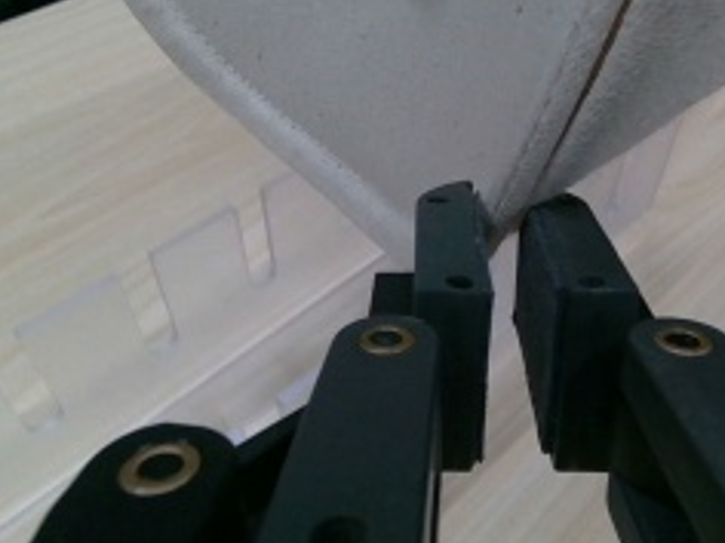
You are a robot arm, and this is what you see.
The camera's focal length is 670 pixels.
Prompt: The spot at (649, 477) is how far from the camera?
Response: 7.4 centimeters.

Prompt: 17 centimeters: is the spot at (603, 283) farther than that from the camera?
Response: No.

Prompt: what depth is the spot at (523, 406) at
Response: 23.4 centimeters.

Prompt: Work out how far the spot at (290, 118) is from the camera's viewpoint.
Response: 19.0 centimeters.

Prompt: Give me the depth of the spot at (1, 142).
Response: 34.4 centimeters.

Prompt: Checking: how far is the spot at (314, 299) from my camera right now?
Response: 26.8 centimeters.

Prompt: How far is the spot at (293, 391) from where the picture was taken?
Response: 24.5 centimeters.

